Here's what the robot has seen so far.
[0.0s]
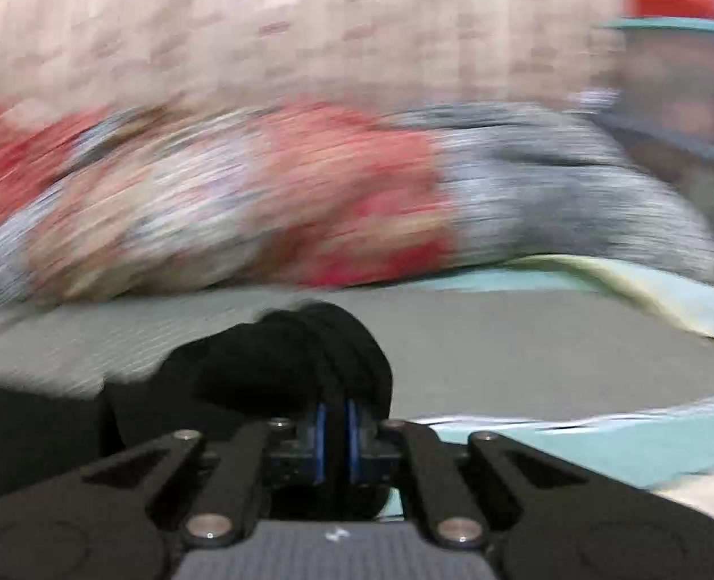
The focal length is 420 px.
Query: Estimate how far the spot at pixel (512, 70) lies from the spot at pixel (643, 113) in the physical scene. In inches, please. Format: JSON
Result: {"answer_in": 15.0}
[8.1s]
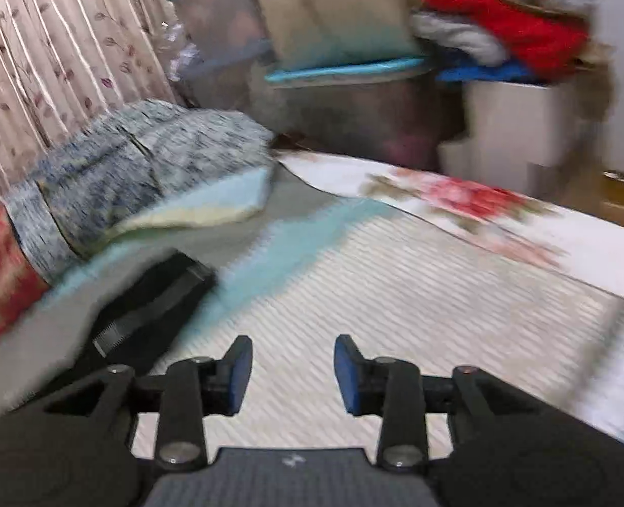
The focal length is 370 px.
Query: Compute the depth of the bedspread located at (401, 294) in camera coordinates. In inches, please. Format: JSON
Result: {"answer_in": 11.9}
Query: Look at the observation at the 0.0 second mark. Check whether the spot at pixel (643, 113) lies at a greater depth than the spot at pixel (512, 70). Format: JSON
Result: {"answer": false}
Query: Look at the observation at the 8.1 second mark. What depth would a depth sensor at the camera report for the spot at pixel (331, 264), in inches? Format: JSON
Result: {"answer_in": 14.6}
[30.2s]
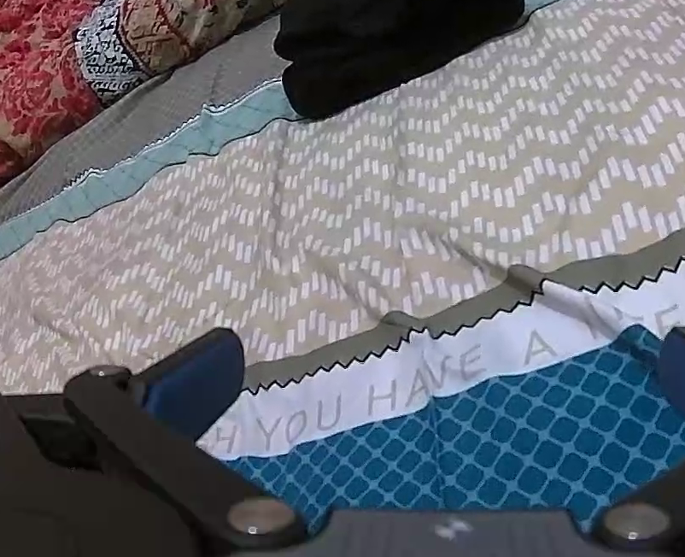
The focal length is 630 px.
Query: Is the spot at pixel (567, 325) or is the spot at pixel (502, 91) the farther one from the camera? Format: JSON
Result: {"answer": "spot at pixel (502, 91)"}
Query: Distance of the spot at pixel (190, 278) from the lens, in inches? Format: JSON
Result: {"answer_in": 17.8}
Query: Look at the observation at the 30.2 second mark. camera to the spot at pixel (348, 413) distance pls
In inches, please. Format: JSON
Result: {"answer_in": 11.9}
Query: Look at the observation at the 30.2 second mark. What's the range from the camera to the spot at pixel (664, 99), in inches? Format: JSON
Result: {"answer_in": 12.5}
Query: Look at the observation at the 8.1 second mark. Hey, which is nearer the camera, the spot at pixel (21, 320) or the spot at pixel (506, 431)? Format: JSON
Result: {"answer": "spot at pixel (506, 431)"}
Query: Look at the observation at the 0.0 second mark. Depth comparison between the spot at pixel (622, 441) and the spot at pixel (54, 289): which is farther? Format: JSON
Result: {"answer": "spot at pixel (54, 289)"}
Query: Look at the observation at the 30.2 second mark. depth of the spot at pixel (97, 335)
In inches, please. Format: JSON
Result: {"answer_in": 17.9}
